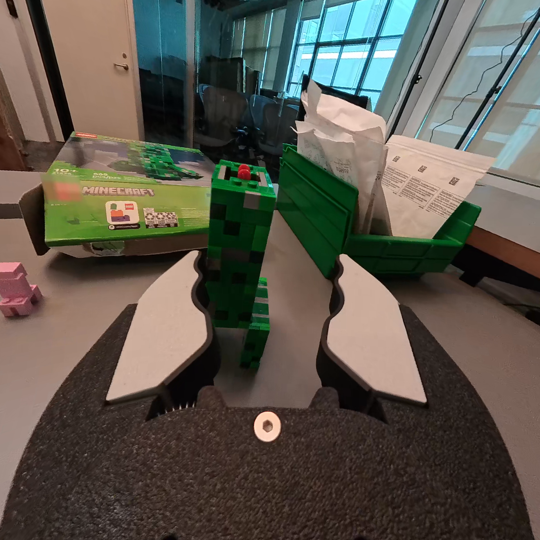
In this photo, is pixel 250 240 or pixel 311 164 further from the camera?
pixel 311 164

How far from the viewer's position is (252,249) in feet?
0.423

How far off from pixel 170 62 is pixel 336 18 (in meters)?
3.253

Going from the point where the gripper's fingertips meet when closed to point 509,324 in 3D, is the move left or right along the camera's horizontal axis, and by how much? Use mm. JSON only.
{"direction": "right", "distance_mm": 345}

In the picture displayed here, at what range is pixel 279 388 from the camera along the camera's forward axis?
184 millimetres

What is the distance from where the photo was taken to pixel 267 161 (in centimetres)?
329.6

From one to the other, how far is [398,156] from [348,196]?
9.78 inches

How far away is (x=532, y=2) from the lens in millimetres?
2401

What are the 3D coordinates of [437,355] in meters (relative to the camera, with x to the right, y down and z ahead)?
(0.051, 0.026, 0.069)

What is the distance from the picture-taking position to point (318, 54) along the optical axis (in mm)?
4447

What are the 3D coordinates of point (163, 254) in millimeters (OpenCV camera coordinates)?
(-138, -20, 295)

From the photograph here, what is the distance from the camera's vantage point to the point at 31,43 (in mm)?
2229

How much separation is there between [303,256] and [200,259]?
10.43 inches

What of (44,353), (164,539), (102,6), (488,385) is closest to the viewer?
(164,539)

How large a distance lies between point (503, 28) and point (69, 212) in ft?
15.179

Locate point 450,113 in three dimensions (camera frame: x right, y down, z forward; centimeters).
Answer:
(247.5, -214.0, 310.4)

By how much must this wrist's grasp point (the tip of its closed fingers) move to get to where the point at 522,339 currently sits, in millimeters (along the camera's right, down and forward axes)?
(336, 102, 159)

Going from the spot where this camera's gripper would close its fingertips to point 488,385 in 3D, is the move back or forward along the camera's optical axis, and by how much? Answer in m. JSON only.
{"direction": "forward", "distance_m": 0.085}

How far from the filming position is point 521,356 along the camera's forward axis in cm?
27.5

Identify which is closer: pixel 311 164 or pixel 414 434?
pixel 414 434

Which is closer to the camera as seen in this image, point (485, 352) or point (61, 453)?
point (61, 453)

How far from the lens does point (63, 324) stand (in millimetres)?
190

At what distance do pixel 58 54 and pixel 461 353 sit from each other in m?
3.989

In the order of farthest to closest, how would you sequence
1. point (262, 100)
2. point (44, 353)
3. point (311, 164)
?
1. point (262, 100)
2. point (311, 164)
3. point (44, 353)

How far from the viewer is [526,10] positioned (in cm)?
244.8

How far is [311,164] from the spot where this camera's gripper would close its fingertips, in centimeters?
25.8

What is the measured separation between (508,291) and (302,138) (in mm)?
459
